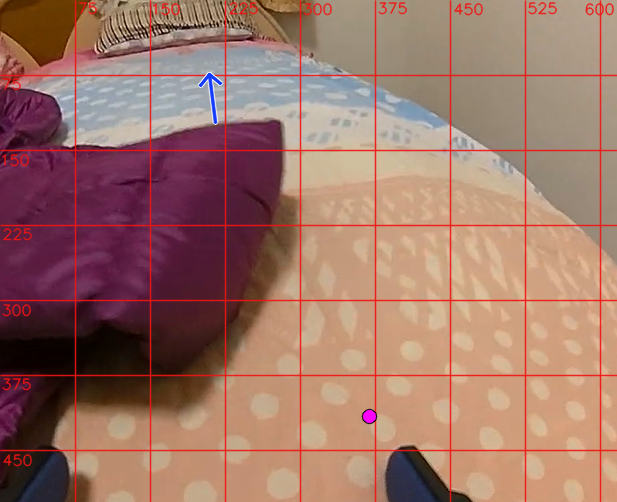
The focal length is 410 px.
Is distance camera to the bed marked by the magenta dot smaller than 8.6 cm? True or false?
False

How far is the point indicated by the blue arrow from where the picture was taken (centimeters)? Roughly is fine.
65 cm

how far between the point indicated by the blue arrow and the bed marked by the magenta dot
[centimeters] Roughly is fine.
66 cm

